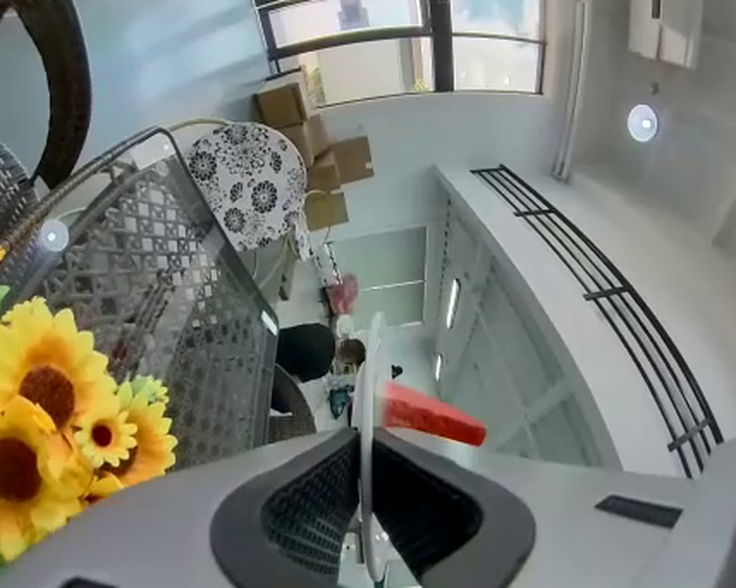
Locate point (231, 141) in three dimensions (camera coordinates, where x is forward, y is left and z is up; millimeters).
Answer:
(598, 366, 416)

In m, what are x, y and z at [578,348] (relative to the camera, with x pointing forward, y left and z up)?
(1.645, -1.601, -0.398)

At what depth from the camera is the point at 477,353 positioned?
4.174m

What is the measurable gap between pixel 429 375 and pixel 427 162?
4952 mm

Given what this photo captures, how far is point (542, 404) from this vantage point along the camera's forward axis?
215.5 cm

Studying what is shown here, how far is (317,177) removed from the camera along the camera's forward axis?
3.396 metres

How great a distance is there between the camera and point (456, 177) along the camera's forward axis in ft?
12.093

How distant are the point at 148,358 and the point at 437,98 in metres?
4.541

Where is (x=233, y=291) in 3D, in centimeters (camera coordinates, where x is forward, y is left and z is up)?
(57.8, 32.3, 0.8)

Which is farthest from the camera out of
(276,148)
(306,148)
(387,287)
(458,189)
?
(387,287)

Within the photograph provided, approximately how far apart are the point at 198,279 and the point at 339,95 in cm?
424.9

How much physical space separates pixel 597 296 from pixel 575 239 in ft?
3.166

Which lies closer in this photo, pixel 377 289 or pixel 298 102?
pixel 298 102

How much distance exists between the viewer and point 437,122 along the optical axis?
3.609 m

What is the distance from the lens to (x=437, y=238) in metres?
5.121

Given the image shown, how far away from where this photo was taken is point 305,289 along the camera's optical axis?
438.5 centimetres

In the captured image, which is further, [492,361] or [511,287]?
[492,361]

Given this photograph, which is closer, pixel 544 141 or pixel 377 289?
pixel 544 141

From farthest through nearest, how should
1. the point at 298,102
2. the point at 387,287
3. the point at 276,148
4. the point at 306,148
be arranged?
the point at 387,287, the point at 306,148, the point at 298,102, the point at 276,148

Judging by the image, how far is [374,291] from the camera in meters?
6.086

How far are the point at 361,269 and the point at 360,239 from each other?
77.0 cm

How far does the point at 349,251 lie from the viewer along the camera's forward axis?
5224mm

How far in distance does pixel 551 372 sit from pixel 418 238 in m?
3.570
